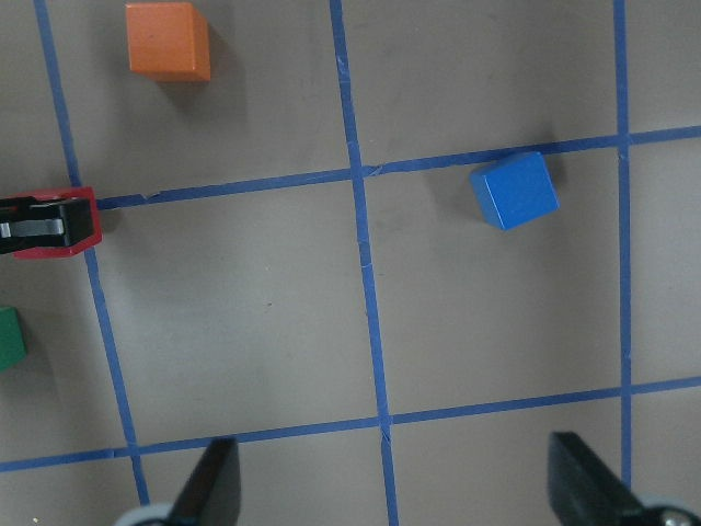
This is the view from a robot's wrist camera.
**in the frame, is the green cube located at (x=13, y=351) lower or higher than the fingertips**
Higher.

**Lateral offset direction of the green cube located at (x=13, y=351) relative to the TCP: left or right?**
Left.

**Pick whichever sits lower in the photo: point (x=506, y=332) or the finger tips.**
The finger tips.

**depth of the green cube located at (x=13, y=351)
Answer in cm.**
45.4 centimeters.

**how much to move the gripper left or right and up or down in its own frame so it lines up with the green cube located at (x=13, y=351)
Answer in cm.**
31.6 centimeters left / 5.3 centimeters down.

